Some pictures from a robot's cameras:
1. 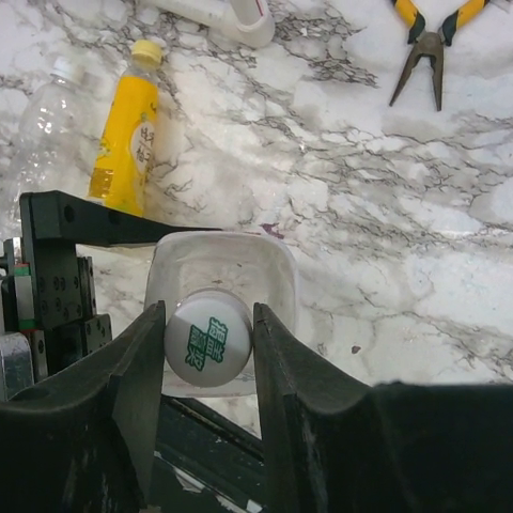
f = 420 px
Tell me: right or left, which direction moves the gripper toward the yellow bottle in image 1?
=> left
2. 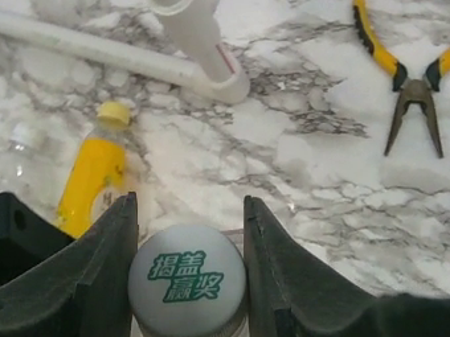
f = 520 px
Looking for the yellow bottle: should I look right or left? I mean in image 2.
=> left
